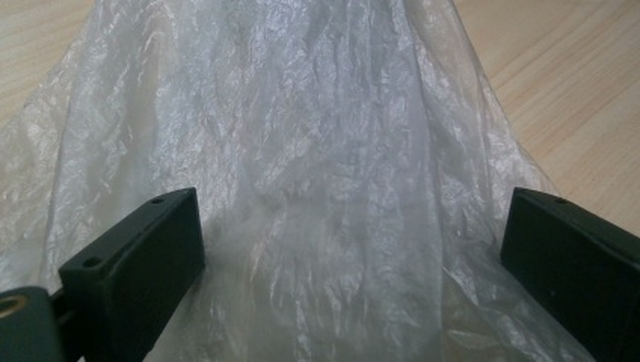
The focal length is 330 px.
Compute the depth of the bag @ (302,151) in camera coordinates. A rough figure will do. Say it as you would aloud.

One hundred seventeen millimetres.

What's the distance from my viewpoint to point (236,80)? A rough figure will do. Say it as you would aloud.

One hundred thirty-two millimetres.

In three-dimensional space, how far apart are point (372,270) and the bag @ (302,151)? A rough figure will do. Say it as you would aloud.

Fifty millimetres.

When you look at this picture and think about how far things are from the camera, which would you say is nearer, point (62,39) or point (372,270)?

Point (372,270).

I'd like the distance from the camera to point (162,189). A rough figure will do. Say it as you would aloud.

One hundred two millimetres.

